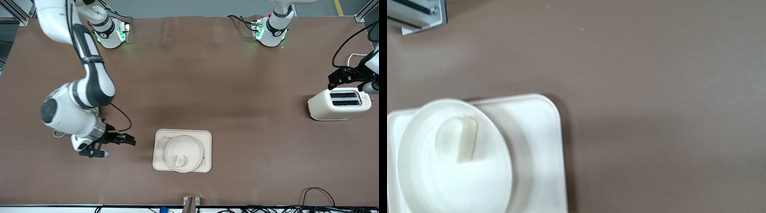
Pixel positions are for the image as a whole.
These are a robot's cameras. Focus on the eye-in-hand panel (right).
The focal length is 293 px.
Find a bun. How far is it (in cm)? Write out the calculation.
Location: (458, 139)
Edge pixels: (456, 117), (456, 162)
Span in pixels = 162 - 117 = 45 px
Real span ≈ 5.9 cm
Distance = focal length · real span / span in pixels = 293 · 5.9 / 45 = 38.4 cm
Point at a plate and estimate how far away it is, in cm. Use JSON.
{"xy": [455, 179], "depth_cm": 42.7}
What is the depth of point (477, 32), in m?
0.406
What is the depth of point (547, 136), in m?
0.375
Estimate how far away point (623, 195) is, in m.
0.349
